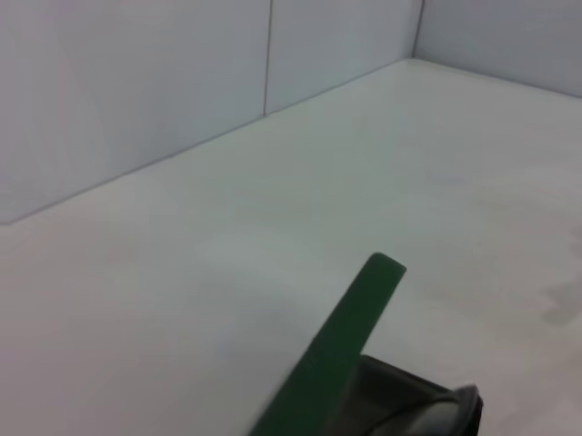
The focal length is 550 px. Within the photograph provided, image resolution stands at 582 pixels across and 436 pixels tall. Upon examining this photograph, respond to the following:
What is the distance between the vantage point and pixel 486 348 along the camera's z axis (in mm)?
317

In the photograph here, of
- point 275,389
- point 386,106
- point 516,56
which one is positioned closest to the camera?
point 275,389

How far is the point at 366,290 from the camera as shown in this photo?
1.157ft

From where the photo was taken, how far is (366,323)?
32.5 centimetres

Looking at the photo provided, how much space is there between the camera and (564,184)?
51.3cm

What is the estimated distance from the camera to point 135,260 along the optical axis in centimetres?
35.8

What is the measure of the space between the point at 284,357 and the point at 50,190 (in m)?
0.21

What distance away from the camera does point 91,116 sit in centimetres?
39.5

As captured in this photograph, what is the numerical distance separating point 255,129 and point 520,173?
25.8 centimetres

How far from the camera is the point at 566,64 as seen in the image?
29.17 inches

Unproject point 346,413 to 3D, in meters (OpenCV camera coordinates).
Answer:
(0.030, 0.093, 0.268)

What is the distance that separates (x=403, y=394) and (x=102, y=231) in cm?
22.5

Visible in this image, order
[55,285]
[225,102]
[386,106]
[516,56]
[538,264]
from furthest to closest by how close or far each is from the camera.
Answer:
[516,56], [386,106], [225,102], [538,264], [55,285]

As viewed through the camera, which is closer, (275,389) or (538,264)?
(275,389)

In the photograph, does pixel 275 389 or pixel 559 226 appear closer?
pixel 275 389

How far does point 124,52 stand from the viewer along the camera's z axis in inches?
15.68

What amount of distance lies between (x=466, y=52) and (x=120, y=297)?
26.27 inches

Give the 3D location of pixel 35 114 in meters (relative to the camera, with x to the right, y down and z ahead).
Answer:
(-0.160, -0.068, 0.359)

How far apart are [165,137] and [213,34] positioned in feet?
0.31

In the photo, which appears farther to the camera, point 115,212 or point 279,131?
point 279,131

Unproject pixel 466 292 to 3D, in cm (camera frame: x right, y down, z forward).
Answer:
(11.7, 4.7, 36.0)

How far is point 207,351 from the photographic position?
11.62 inches

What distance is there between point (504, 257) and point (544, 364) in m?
0.10
